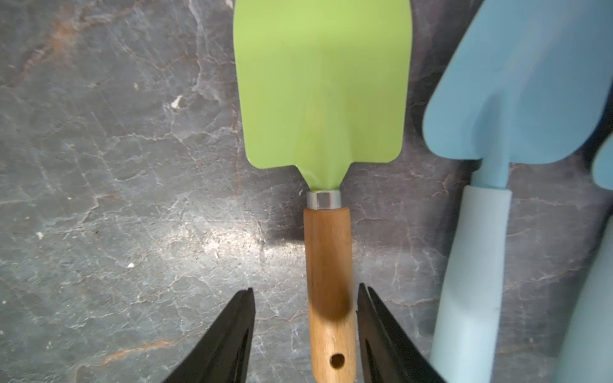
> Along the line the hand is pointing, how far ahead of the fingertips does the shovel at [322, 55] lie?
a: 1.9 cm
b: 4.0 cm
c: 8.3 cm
b: 4.0 cm
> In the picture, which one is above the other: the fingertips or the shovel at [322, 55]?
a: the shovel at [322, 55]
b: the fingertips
a: the shovel at [322, 55]
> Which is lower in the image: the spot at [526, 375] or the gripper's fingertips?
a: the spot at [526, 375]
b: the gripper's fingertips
a: the spot at [526, 375]
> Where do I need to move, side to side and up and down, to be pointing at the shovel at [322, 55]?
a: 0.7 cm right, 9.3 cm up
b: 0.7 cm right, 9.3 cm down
a: 0.7 cm right, 9.3 cm up
